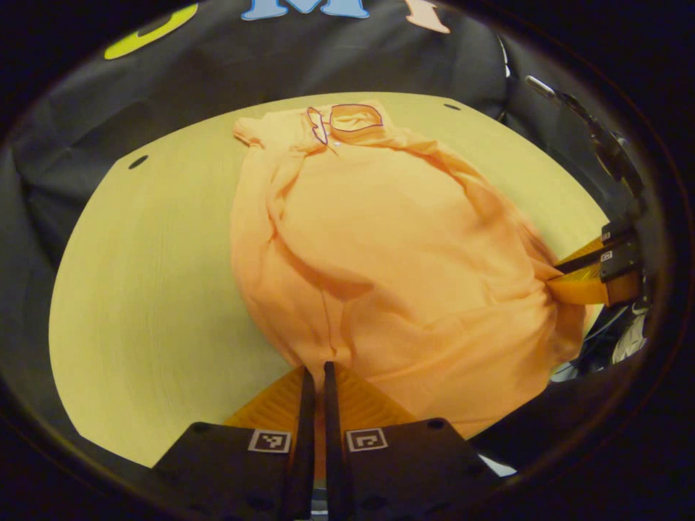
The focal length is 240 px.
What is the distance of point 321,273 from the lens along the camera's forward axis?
168 millimetres

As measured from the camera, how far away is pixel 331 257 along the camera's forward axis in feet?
0.575

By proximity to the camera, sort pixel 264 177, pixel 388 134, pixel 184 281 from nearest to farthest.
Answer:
pixel 184 281 < pixel 264 177 < pixel 388 134

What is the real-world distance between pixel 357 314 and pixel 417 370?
6.1cm

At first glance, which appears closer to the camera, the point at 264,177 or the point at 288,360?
the point at 288,360

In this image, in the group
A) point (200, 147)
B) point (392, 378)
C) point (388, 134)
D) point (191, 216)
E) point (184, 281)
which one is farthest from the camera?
point (200, 147)

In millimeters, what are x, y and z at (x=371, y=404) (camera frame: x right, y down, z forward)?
(14, 80, 91)

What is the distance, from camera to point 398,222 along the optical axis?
203 millimetres

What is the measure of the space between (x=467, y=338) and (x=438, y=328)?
26 mm

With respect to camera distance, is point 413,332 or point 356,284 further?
point 356,284

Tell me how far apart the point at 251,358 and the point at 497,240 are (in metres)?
0.244

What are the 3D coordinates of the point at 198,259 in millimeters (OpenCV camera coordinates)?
(-132, -1, 174)

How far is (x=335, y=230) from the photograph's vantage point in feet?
0.632

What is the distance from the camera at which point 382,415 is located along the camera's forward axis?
0.081 m

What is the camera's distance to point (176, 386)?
0.354 ft

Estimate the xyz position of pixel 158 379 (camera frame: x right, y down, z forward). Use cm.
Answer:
(-14.1, 10.6, 10.8)

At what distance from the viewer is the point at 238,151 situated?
0.929ft

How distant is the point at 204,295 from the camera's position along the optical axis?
15.5cm

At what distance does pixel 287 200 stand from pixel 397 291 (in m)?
0.141

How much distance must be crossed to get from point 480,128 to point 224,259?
656 mm

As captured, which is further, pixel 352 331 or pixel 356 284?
pixel 356 284

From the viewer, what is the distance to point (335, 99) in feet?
1.510

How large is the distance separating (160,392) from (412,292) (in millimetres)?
216
